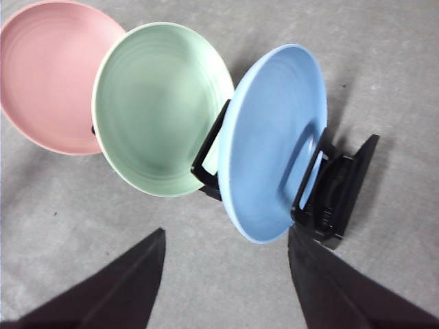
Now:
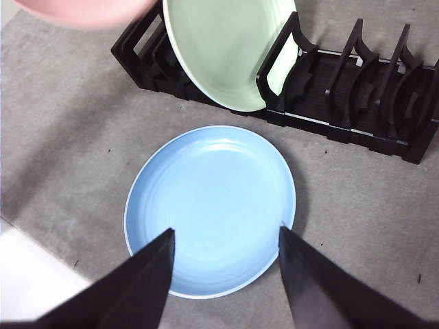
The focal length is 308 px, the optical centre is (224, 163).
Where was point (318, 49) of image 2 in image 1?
hidden
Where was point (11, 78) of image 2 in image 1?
out of view
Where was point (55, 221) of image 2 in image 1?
[3, 287]
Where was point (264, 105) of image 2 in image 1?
[202, 185]
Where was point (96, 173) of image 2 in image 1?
[42, 238]
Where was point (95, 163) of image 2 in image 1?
[41, 226]
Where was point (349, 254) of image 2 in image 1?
out of view
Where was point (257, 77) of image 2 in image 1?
[191, 168]
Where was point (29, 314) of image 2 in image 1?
out of view
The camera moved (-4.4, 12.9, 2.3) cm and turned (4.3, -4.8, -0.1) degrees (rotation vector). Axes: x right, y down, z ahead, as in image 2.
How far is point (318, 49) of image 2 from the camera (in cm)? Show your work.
Match in image 1: hidden, so can't triangulate
Depth by eye ≈ 40.5 cm
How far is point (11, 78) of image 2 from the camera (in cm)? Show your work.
Match in image 1: out of view, so can't triangulate
Depth by eye ≈ 60.9 cm
